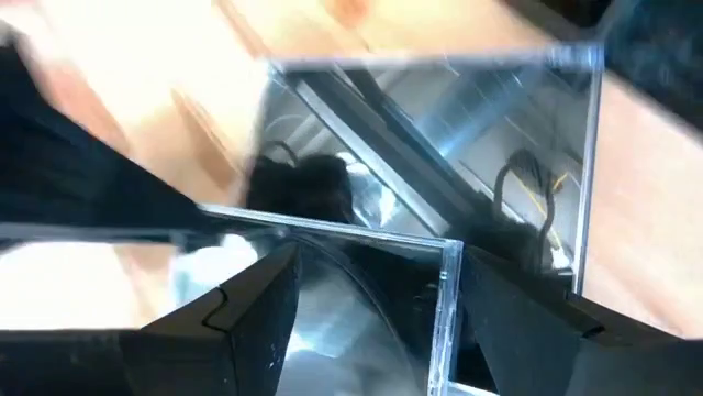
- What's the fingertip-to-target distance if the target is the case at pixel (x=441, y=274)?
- 1.0 inches
